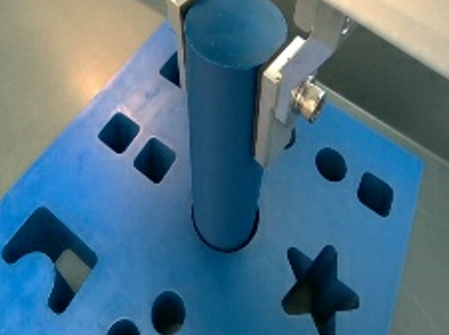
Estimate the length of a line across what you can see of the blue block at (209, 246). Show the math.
Actual size ≈ 24.7 cm
Edge pixels: (0, 203), (397, 286)
Size in pixels = sqrt((397 - 0)^2 + (286 - 203)^2) = 406 px
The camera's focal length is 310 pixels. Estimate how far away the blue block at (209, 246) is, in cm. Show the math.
Depth = focal length * actual size / size in pixels = 310 * 24.7 / 406 = 18.9 cm
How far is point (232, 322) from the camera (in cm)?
17.1
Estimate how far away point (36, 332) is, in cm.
16.3
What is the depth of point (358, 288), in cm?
18.4
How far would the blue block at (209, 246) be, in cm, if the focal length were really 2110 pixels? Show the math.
Depth = focal length * actual size / size in pixels = 2110 * 24.7 / 406 = 128.4 cm
